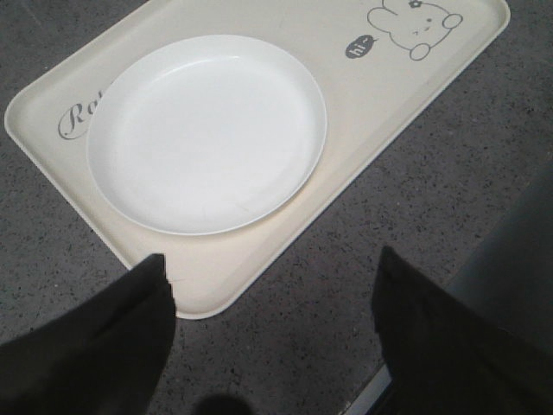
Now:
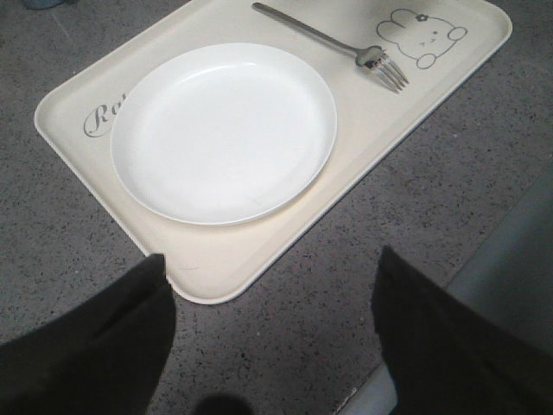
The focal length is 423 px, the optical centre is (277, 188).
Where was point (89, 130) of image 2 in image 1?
[64, 132]
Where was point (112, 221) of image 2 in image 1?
[92, 231]
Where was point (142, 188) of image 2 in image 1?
[122, 195]
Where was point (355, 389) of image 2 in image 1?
[349, 403]
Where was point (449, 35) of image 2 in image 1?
[444, 23]
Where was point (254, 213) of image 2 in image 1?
[241, 221]
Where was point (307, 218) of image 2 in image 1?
[297, 224]
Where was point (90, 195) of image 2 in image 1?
[67, 203]
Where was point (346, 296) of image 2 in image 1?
[339, 307]
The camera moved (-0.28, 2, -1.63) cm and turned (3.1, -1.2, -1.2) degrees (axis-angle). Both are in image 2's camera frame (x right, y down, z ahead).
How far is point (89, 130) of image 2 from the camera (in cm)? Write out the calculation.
Match in image 1: (64, 132)
Lens distortion: small
Corrected for the turn = (64, 132) rotated by (-3.1, 1.2, 1.2) degrees = (77, 151)
Disparity in y = 151 - 130 = 21 px
Pixels from centre = 151 - 188 = -37 px
Depth = (focal length · move down - pixels from centre · move ahead) / disparity = (423 · 2 - (-37) · (-1.63)) / 21 = (846 - 60.31) / 21 = 785.69 / 21 = 37.4 cm
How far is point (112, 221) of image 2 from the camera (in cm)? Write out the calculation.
Match in image 1: (92, 231)
Lens distortion: small
Corrected for the turn = (92, 231) rotated by (-3.1, 1.2, 1.2) degrees = (100, 250)
Disparity in y = 250 - 221 = 29 px
Pixels from centre = 250 - 188 = 62 px
Depth = (focal length · move down - pixels from centre · move ahead) / disparity = (423 · 2 - 62 · (-1.63)) / 29 = (846 - (-101.06)) / 29 = 947.06 / 29 = 32.7 cm
